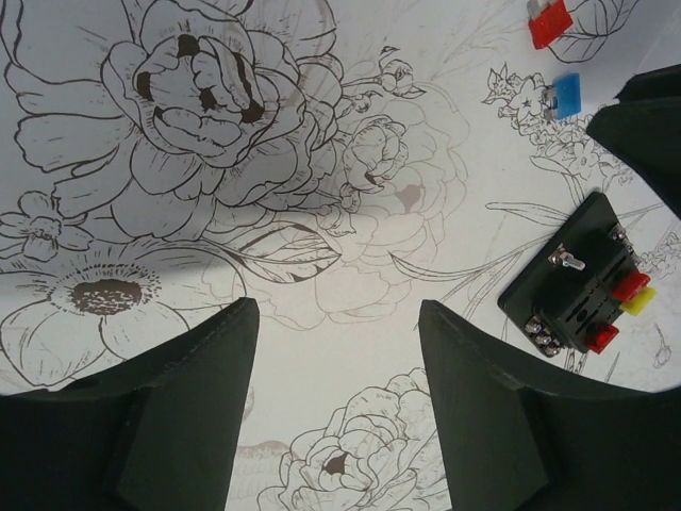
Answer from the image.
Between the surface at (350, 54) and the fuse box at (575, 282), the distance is 17.3cm.
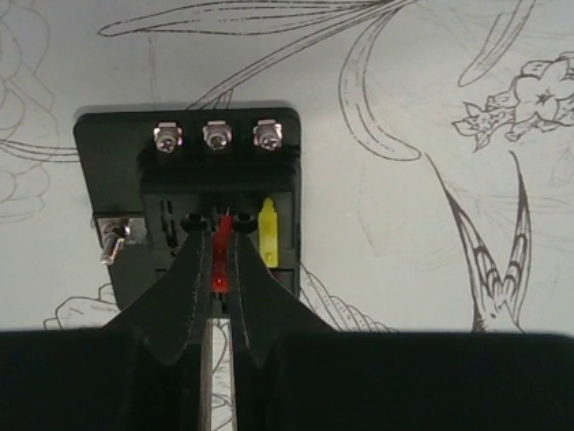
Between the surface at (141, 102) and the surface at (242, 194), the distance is 4.2cm.
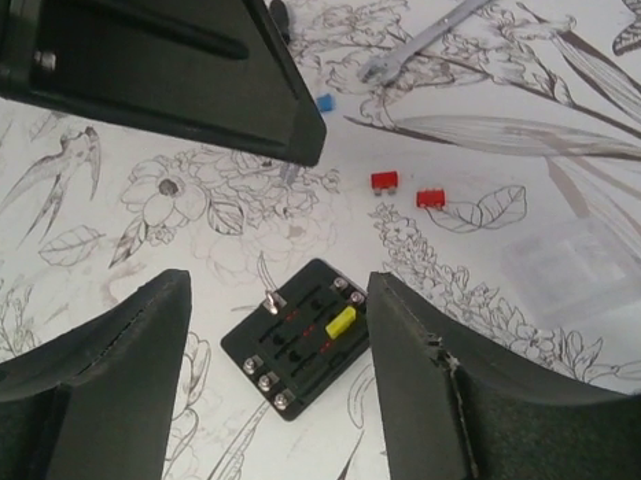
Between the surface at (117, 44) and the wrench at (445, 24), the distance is 43.2cm.
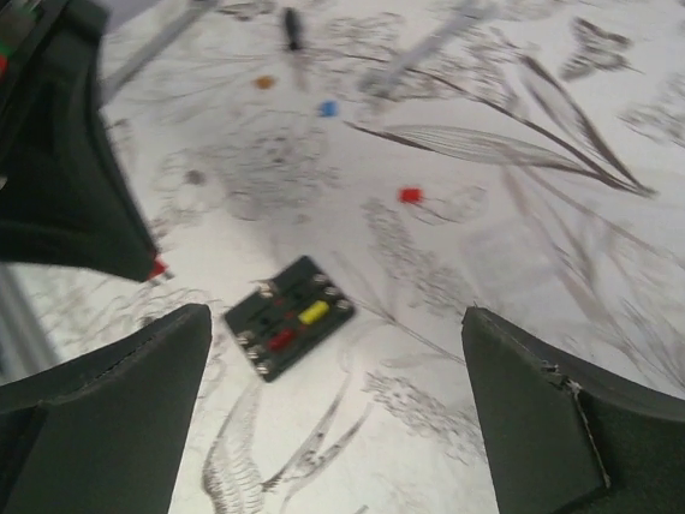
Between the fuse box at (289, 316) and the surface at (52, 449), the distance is 28.2cm.
